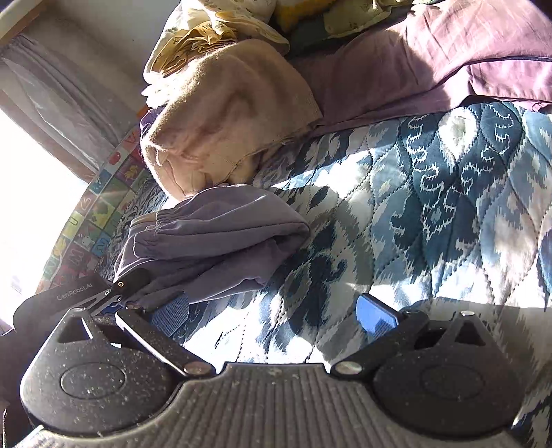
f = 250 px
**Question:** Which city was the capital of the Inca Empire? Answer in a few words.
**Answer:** Cusco, in present-day Peru

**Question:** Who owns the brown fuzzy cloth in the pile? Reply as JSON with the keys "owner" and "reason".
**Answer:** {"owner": null, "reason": "The photo doesn't show who owns the brown cloth."}

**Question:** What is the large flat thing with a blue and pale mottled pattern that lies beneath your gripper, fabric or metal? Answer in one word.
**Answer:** Fabric

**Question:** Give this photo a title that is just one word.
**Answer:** Laundry

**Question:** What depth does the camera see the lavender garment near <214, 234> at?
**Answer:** 7.2 inches.

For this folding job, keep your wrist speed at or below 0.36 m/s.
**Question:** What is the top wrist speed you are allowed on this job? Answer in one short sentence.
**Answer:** My wrist speed may be at most 0.36 m/s.

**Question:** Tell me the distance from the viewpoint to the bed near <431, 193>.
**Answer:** 6.6 inches.

